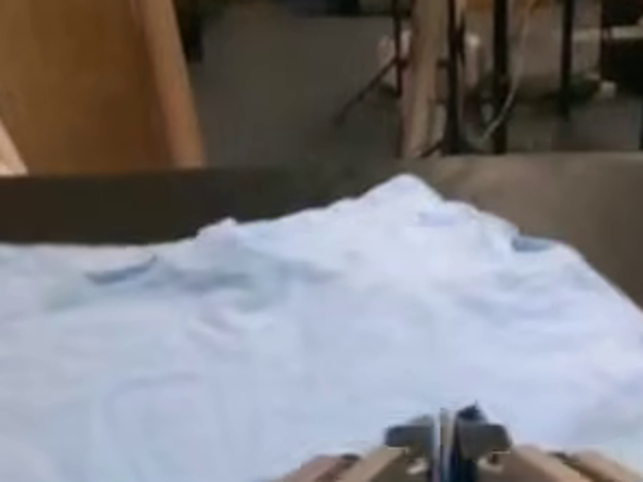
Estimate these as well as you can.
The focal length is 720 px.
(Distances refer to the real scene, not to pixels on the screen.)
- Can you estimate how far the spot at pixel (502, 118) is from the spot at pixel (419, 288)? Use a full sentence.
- A string stretched from the spot at pixel (419, 288) to the spot at pixel (502, 118) would measure 73.3 inches.
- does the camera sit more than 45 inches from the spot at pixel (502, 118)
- Yes
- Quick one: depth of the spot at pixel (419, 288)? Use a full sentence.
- Measured from the camera, the spot at pixel (419, 288) is 15.1 inches away.
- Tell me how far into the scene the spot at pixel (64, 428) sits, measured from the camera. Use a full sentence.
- The spot at pixel (64, 428) appears at a camera distance of 12.5 inches.
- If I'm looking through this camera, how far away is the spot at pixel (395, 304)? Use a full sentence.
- By my estimate, the spot at pixel (395, 304) is 14.7 inches from the camera.
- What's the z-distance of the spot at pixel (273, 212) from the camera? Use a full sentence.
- The spot at pixel (273, 212) sits 19.6 inches from the camera.
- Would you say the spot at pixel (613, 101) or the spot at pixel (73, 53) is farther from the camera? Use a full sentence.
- Of the spot at pixel (613, 101) and the spot at pixel (73, 53), the one farther from the camera is the spot at pixel (613, 101).
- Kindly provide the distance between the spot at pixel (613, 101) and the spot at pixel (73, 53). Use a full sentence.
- The segment joining the spot at pixel (613, 101) and the spot at pixel (73, 53) has a length of 98.3 inches.
